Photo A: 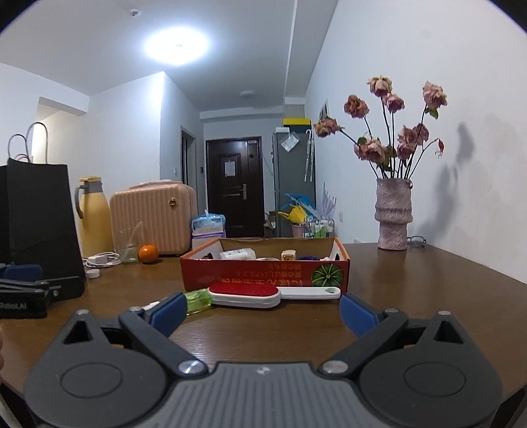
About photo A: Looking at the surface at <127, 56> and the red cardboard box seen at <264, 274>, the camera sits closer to the red cardboard box seen at <264, 274>.
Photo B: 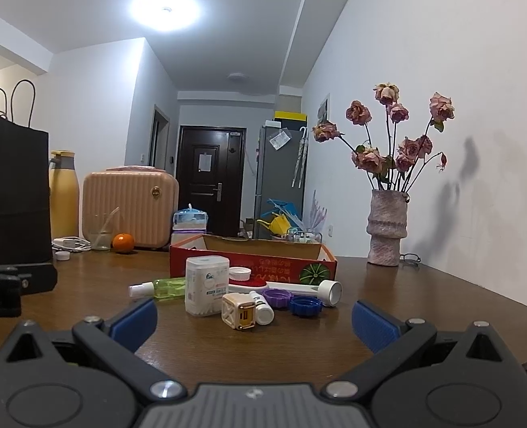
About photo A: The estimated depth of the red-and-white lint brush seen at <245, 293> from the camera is 40 cm.
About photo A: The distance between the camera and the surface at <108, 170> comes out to 270 cm.
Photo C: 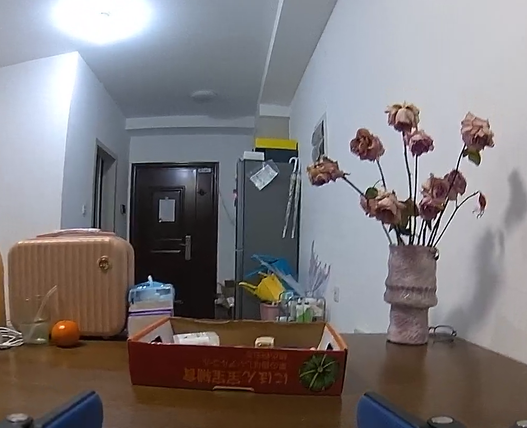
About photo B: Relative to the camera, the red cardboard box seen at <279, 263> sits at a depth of 55 cm.
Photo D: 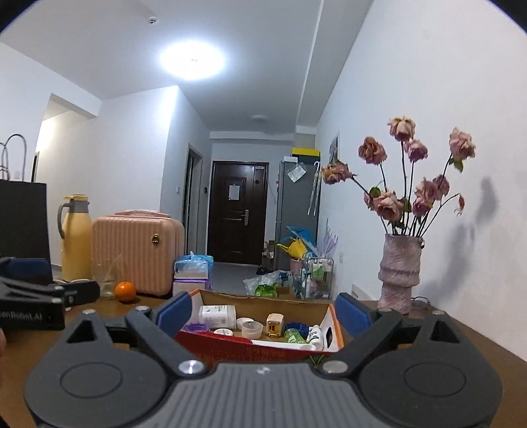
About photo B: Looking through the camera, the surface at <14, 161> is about 45 cm away.
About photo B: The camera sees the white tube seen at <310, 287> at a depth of 53 cm.
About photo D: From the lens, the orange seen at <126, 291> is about 59 cm away.
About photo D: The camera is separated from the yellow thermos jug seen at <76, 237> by 65 cm.
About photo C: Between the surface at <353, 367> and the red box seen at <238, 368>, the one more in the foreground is the red box seen at <238, 368>.
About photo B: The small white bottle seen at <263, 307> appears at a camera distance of 39 cm.
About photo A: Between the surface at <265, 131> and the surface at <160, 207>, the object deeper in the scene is the surface at <265, 131>.
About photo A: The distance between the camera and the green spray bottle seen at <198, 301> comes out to 39 cm.
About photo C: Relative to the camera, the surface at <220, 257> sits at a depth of 501 cm.
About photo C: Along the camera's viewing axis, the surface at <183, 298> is 492 cm out.
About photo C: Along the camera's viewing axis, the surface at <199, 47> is 319 cm out.
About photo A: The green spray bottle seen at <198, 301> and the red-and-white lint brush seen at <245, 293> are 8 cm apart.
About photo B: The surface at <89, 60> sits 275 cm from the camera.
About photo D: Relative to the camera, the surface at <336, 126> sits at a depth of 225 cm.
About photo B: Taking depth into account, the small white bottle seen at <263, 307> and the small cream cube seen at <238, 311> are 4 cm apart.
